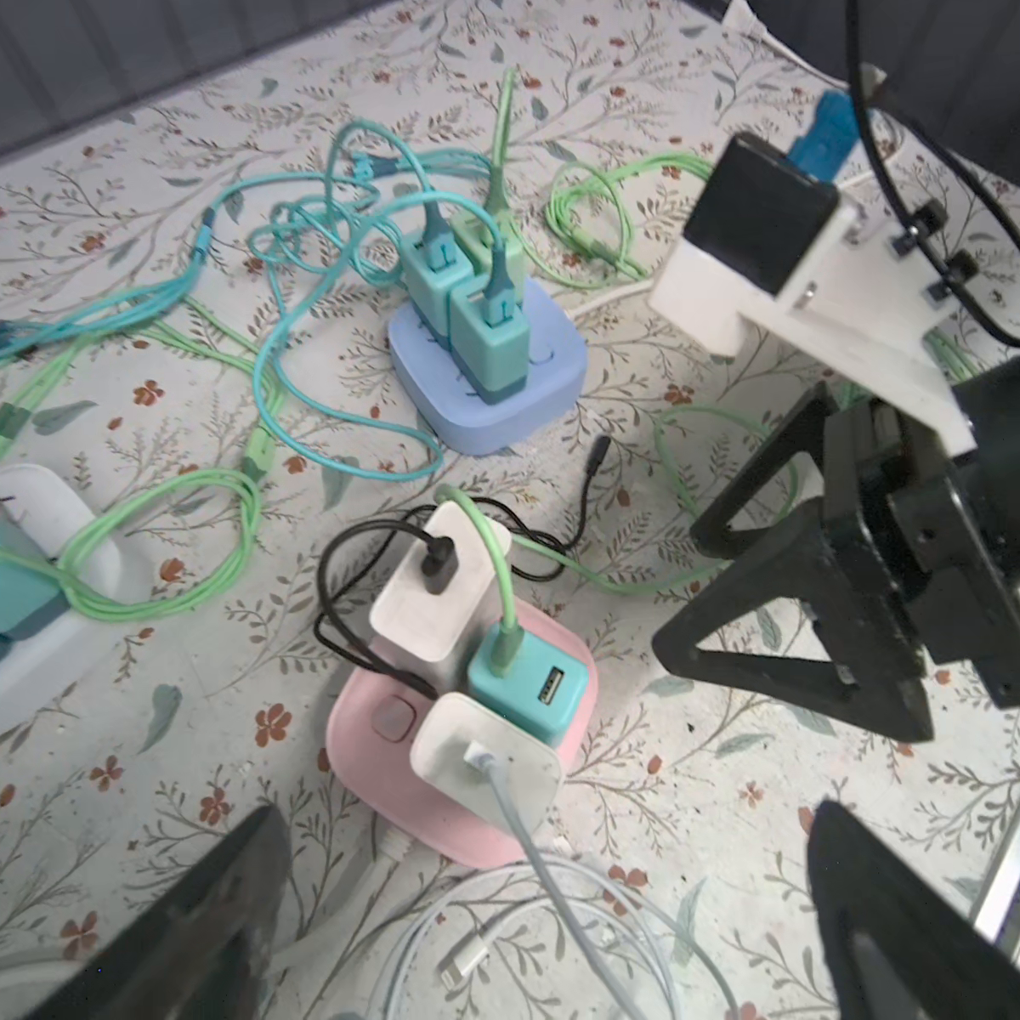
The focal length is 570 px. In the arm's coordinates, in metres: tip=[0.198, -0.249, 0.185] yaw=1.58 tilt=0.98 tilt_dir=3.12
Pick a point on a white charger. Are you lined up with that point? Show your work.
White charger: at (428, 628)
Where the gripper would land if it went straight down: (520, 851)
Offset right in the picture ≈ -0.033 m
Offset up in the picture ≈ 0.063 m
Picture right, in the arm's axes = (cos(yaw), sin(yaw)) = (cos(1.58), sin(1.58)) = (-0.009, 1.000)
Picture up, in the arm's axes = (-sin(yaw), cos(yaw)) = (-1.000, -0.009)
Move = offset right × picture right + offset up × picture up = -0.033 × (-0.009, 1.000) + 0.063 × (-1.000, -0.009) = (-0.063, -0.034) m
New position = tip + move = (0.198, -0.249) + (-0.063, -0.034) = (0.135, -0.283) m
Length of the move = √((-0.063)² + (-0.034)²) = 0.072 m
Lined up (within 0.02 m)? 0.072 ≥ 0.02, so no
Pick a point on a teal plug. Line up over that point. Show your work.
Teal plug: at (3, 597)
Where the gripper would land if it went straight down: (520, 851)
Offset right in the picture ≈ -0.198 m
Offset up in the picture ≈ 0.080 m
Picture right, in the arm's axes = (cos(yaw), sin(yaw)) = (cos(1.58), sin(1.58)) = (-0.009, 1.000)
Picture up, in the arm's axes = (-sin(yaw), cos(yaw)) = (-1.000, -0.009)
Move = offset right × picture right + offset up × picture up = -0.198 × (-0.009, 1.000) + 0.080 × (-1.000, -0.009) = (-0.078, -0.199) m
New position = tip + move = (0.198, -0.249) + (-0.078, -0.199) = (0.120, -0.448) m
Length of the move = √((-0.078)² + (-0.199)²) = 0.214 m
Already lined up (within 0.02 m)? 0.214 ≥ 0.02, so no
